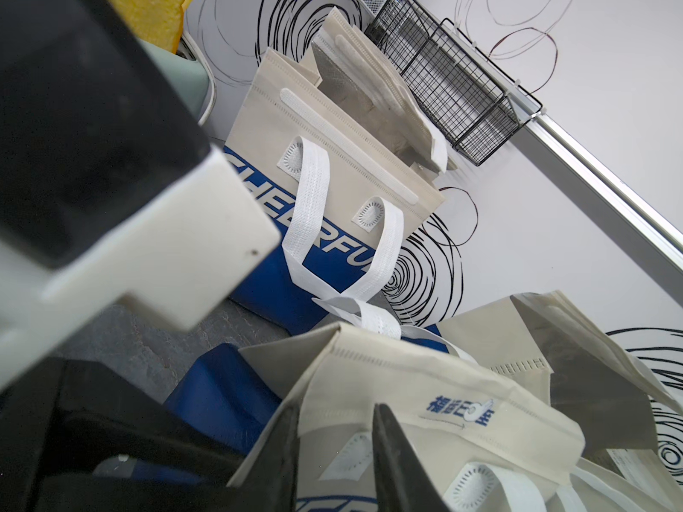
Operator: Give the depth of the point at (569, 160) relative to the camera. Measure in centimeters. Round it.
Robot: 46 centimeters
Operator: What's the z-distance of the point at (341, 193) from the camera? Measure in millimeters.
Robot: 268 millimeters
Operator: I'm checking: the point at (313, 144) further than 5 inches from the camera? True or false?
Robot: True
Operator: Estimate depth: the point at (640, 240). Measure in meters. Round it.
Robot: 0.44 meters
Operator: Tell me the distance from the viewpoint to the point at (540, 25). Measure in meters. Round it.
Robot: 0.51 meters
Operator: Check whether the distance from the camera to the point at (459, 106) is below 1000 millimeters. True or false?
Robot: True
